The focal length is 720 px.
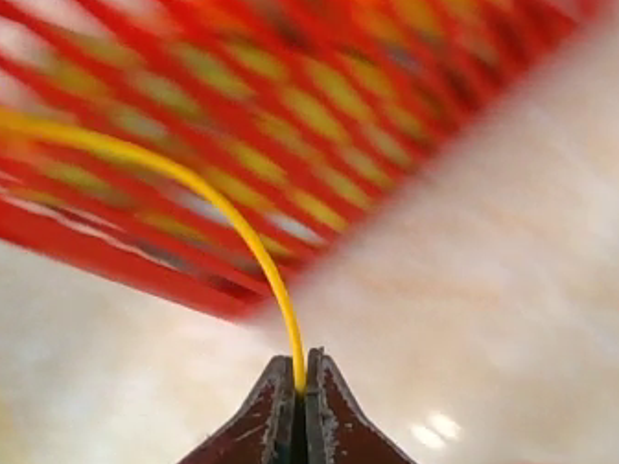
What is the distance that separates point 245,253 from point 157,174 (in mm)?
72

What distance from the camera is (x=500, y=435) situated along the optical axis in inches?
11.29

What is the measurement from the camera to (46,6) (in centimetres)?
22.1

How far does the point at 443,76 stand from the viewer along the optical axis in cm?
32.3

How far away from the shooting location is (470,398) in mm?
301

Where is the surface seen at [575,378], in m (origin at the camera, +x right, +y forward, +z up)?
(0.106, 0.281, -0.058)

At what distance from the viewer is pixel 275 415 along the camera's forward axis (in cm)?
10.6

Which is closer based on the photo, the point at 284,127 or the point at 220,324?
the point at 284,127

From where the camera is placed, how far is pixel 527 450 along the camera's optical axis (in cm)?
27.8

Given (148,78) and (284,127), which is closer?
(148,78)

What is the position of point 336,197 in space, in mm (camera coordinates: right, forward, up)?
(13, 344, 16)

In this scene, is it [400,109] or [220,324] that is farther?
[220,324]

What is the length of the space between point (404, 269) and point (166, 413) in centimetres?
15.6

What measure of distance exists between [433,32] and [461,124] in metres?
0.063

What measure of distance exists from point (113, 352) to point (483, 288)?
9.34 inches

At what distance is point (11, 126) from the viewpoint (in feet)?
0.792

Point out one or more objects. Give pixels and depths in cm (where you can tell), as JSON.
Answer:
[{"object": "thin yellowish strand", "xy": [104, 142]}, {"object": "blurry basket", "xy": [286, 11], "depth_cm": 26.3}]

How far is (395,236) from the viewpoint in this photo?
0.363m
